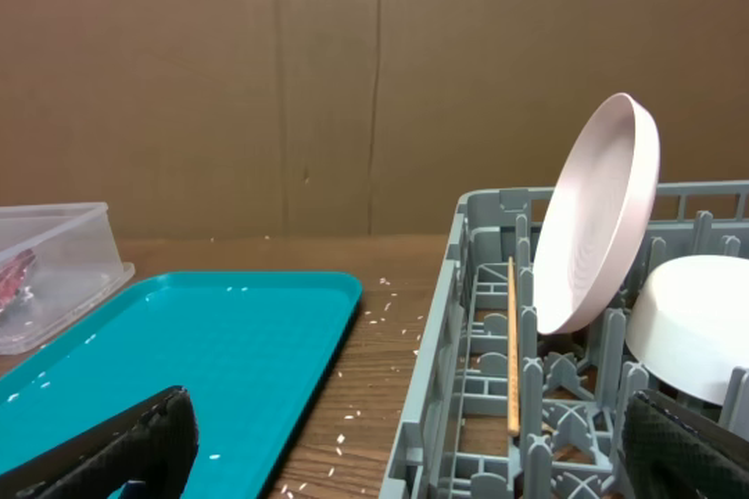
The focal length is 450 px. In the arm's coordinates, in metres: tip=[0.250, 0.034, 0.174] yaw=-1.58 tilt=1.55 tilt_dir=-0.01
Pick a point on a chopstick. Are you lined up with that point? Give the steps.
Chopstick: pixel (512, 427)
Spot straight below the gripper: below the picture
Error right in the picture ≈ 0.050 m
Error up in the picture ≈ 0.129 m
Picture right, in the arm's axes = (cos(yaw), sin(yaw)) = (cos(-1.58), sin(-1.58)) = (-0.009, -1.000)
Picture up, in the arm's axes = (-sin(yaw), cos(yaw)) = (1.000, -0.009)
Move = error right × picture right + error up × picture up = 0.050 × (-0.009, -1.000) + 0.129 × (1.000, -0.009) = (0.129, -0.051) m
Goal = tip + move = (0.250, 0.034) + (0.129, -0.051) = (0.379, -0.017) m
Distance to move = √(0.129² + (-0.051)²) = 0.139 m
Lined up (within 0.02 m)? 0.139 ≥ 0.02, so no
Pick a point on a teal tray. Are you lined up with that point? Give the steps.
Teal tray: pixel (232, 334)
Spot straight below the gripper: below the picture
Error right in the picture ≈ -0.197 m
Error up in the picture ≈ 0.300 m
Picture right, in the arm's axes = (cos(yaw), sin(yaw)) = (cos(-1.58), sin(-1.58)) = (-0.009, -1.000)
Picture up, in the arm's axes = (-sin(yaw), cos(yaw)) = (1.000, -0.009)
Move = error right × picture right + error up × picture up = -0.197 × (-0.009, -1.000) + 0.300 × (1.000, -0.009) = (0.302, 0.194) m
Goal = tip + move = (0.250, 0.034) + (0.302, 0.194) = (0.552, 0.228) m
Distance to move = √(0.302² + 0.194²) = 0.359 m
Lined up (within 0.02 m)? 0.359 ≥ 0.02, so no
